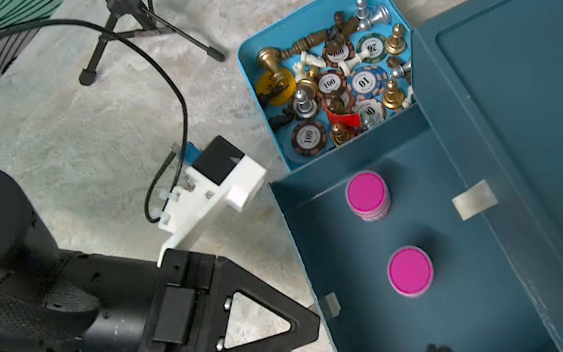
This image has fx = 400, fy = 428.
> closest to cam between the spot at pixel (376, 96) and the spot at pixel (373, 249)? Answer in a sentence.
For the spot at pixel (376, 96) versus the spot at pixel (373, 249), closer to the camera is the spot at pixel (373, 249).
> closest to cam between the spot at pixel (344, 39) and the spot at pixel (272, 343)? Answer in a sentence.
For the spot at pixel (344, 39) versus the spot at pixel (272, 343), closer to the camera is the spot at pixel (272, 343).
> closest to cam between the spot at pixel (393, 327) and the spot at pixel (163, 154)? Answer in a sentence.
For the spot at pixel (393, 327) versus the spot at pixel (163, 154), closer to the camera is the spot at pixel (393, 327).
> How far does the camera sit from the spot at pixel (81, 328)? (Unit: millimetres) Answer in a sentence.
The spot at pixel (81, 328) is at a depth of 257 mm.
